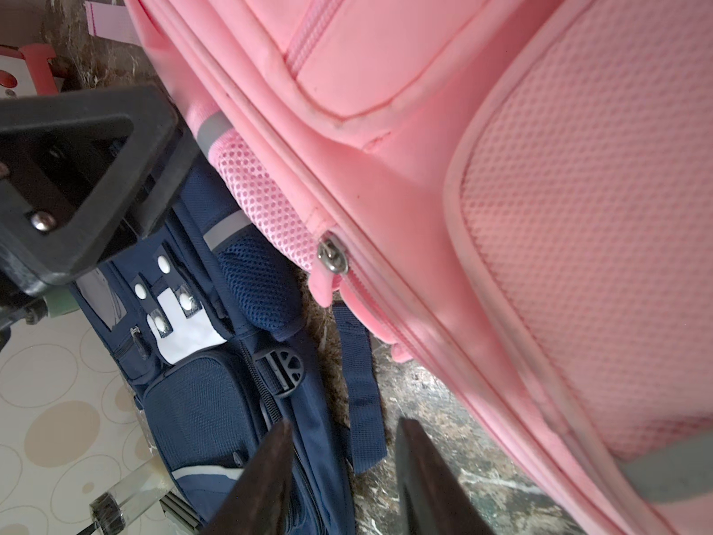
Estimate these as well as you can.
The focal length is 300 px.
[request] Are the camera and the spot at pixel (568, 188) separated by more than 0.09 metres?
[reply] Nope
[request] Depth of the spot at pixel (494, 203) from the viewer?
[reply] 6.8 centimetres
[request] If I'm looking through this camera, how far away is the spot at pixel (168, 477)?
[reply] 52.3 centimetres
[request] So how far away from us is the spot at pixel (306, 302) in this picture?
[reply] 22.1 centimetres
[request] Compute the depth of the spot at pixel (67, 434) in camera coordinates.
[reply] 55.0 centimetres
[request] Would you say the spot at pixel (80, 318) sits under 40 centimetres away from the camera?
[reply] Nope
